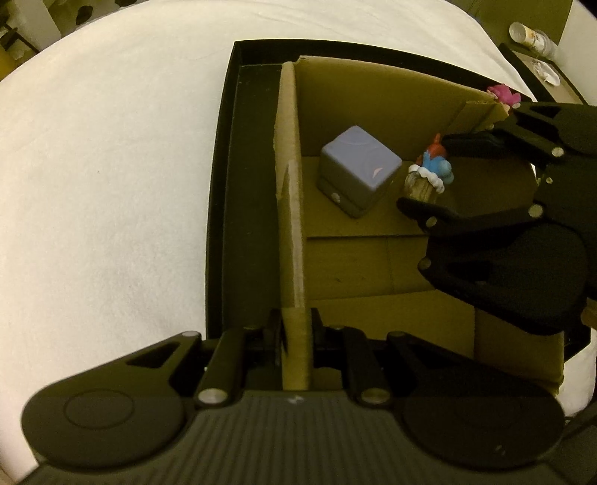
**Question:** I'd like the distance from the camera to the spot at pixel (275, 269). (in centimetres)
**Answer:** 17.9 cm, roughly.

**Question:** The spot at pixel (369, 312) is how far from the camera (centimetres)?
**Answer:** It's roughly 17.2 cm from the lens.

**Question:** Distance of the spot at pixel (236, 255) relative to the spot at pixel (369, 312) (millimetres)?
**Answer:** They're about 95 mm apart.

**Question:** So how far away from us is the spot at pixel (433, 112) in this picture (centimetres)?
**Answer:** 15.1 cm, roughly.

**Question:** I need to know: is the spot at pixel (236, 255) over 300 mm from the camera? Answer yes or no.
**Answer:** No.

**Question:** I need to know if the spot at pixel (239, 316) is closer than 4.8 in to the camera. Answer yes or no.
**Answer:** No.

